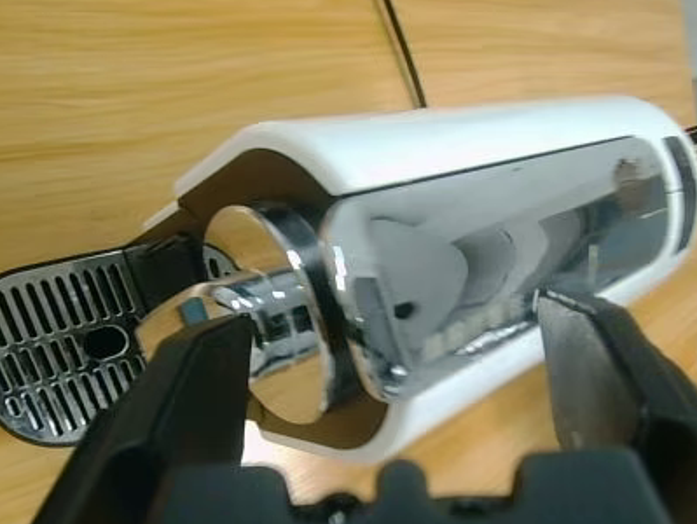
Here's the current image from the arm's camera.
Input: Check if point (x=379, y=144) is closer to camera than point (x=7, y=14). (yes/no)
Output: yes
Input: distance from camera to point (x=304, y=88)? Report lengths in centimetres.
Output: 37.7 cm
Input: Along the camera's depth axis, how much farther is point (x=121, y=381) than point (x=372, y=184)? Report lengths in centimetres.
Output: 12.0 cm
Input: Taking 30 cm as the threshold, is point (x=650, y=327) beyond it from the camera? (yes/no)
Output: yes
